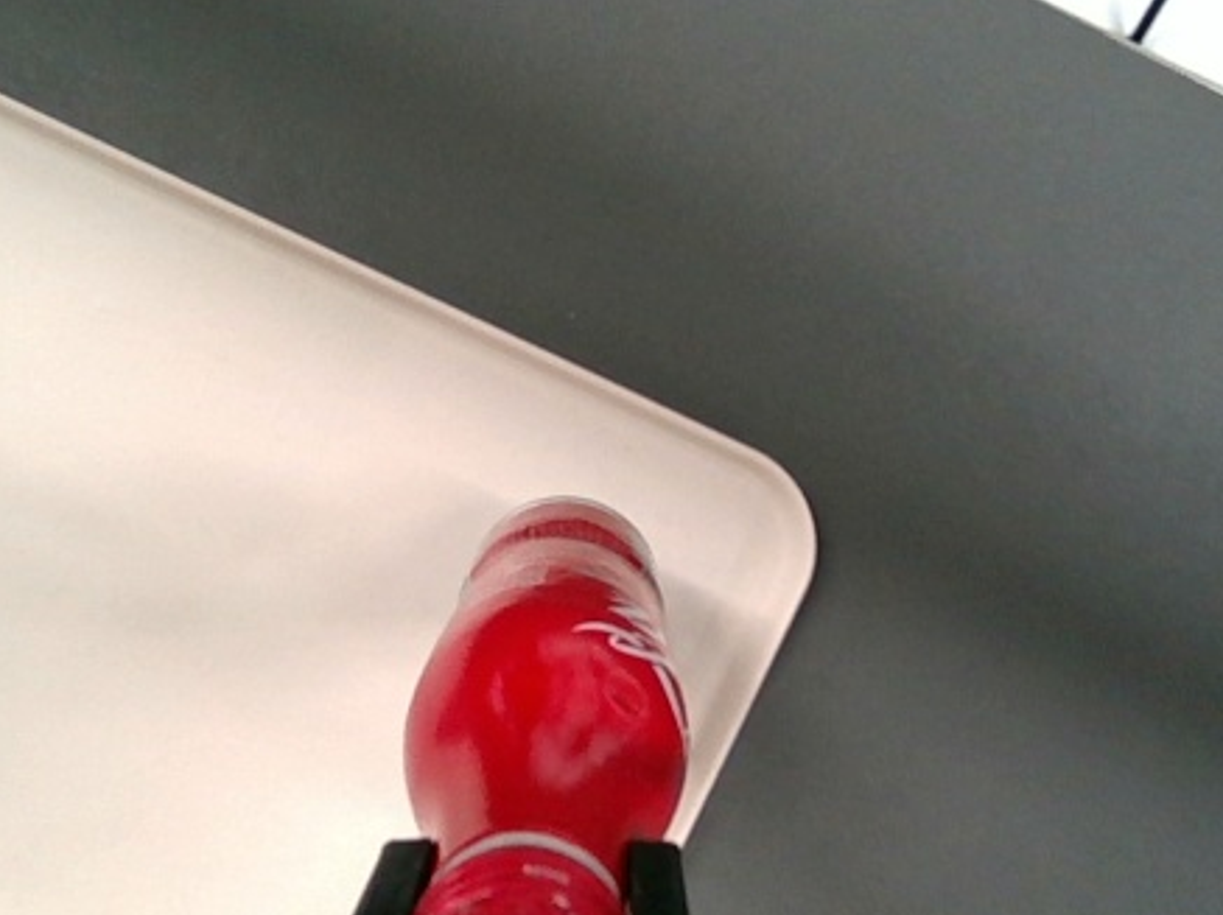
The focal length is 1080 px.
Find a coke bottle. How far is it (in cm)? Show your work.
Location: (538, 714)
Edge pixels: (415, 814), (675, 814)
Size in the image = 675 - 415 = 260 px
Actual size ~ 3.7 cm
Depth = focal length * actual size / size in the image = 1080 * 3.7 / 260 = 15.4 cm
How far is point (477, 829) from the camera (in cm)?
13.8
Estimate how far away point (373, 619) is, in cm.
36.7
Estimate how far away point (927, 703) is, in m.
0.371
